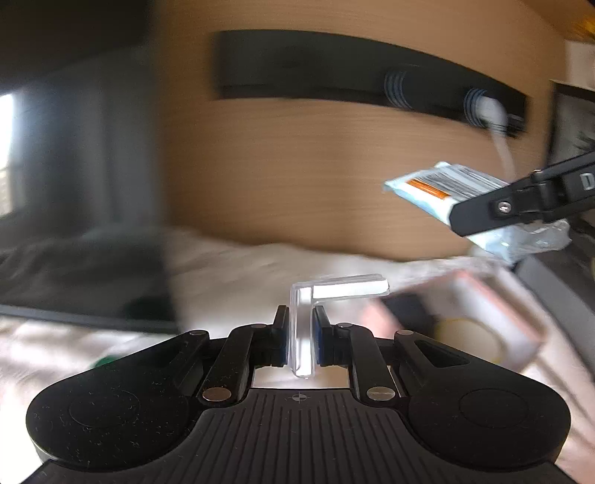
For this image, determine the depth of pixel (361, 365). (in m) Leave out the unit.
0.074
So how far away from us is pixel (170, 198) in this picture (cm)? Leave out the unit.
33.5
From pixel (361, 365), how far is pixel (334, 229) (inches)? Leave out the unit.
13.2
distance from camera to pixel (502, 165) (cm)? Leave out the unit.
38.7
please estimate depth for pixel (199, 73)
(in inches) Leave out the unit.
11.1
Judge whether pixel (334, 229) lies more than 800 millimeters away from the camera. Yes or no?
no
